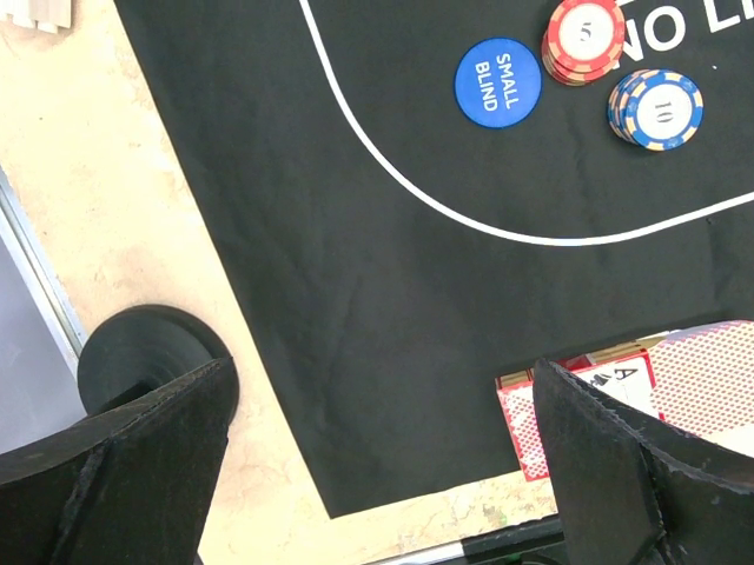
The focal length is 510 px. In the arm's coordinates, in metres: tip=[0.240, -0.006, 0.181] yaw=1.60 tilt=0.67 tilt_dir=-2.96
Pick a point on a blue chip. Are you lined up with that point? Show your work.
Blue chip: at (497, 75)
Going straight down, the gripper lands at: (428, 277)
Offset right in the image ≈ 0.038 m
Offset up in the image ≈ 0.118 m
Image right, in the arm's axes = (cos(yaw), sin(yaw)) = (cos(1.60), sin(1.60)) = (-0.029, 1.000)
Image up, in the arm's axes = (-sin(yaw), cos(yaw)) = (-1.000, -0.029)
Move = offset right · image right + offset up · image up = 0.038 · (-0.029, 1.000) + 0.118 · (-1.000, -0.029) = (-0.119, 0.035) m
Goal = tip + move = (0.240, -0.006) + (-0.119, 0.035) = (0.121, 0.029) m
Distance to move = √((-0.119)² + 0.035²) = 0.124 m
Lined up (within 0.02 m)? 0.124 ≥ 0.02, so no
